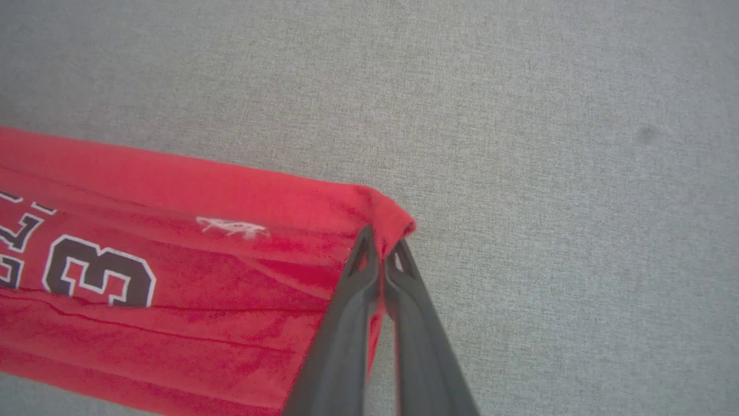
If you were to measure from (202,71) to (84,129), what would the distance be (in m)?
0.096

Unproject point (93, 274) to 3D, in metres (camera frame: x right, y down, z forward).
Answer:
(-0.180, 0.043, 0.178)

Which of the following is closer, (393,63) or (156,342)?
(156,342)

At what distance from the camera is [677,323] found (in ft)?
0.561

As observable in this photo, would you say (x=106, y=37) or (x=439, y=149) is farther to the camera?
(x=106, y=37)

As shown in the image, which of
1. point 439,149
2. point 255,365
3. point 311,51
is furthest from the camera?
point 311,51

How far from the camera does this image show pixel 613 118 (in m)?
0.196

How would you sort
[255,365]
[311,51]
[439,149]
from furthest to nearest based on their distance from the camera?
[311,51] → [439,149] → [255,365]

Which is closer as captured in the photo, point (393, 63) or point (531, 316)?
point (531, 316)

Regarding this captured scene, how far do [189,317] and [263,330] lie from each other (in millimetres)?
46

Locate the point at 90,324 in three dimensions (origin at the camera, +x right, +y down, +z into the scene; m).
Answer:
(-0.171, 0.071, 0.166)

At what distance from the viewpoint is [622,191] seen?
0.185 m

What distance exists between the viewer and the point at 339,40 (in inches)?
8.41

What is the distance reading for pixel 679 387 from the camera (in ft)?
0.542

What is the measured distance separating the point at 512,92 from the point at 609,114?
2.76 inches

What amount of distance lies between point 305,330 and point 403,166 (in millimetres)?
117

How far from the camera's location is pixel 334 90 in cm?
20.2

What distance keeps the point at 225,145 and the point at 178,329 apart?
119 millimetres

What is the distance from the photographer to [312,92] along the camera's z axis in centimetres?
20.2

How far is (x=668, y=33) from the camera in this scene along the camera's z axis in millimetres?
218

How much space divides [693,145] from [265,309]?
312 mm

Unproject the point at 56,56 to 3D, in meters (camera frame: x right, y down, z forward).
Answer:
(-0.258, -0.123, 0.218)

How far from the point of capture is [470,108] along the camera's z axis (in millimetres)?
197
